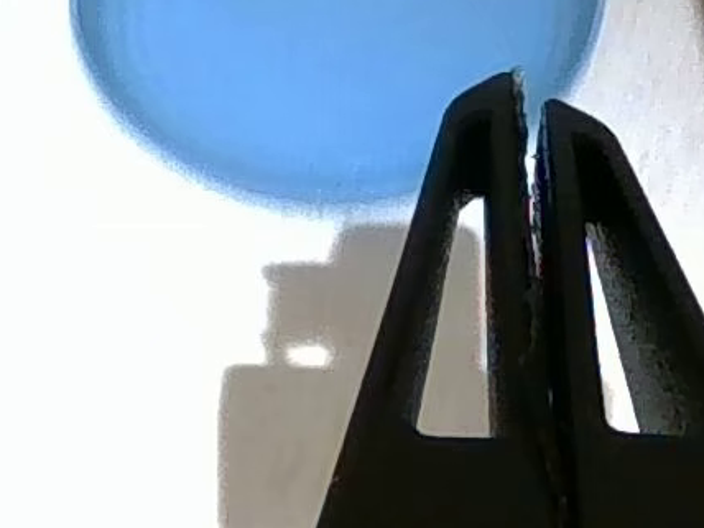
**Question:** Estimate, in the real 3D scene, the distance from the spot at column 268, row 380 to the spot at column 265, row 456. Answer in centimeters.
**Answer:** 2.5 centimeters

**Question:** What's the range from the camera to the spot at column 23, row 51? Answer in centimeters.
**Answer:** 41.5 centimeters

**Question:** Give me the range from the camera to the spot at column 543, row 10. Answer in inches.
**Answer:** 15.9 inches

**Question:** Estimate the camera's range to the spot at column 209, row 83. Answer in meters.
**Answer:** 0.403 meters

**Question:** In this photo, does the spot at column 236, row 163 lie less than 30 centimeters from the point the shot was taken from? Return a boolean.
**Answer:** false

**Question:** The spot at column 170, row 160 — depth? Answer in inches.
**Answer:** 15.5 inches

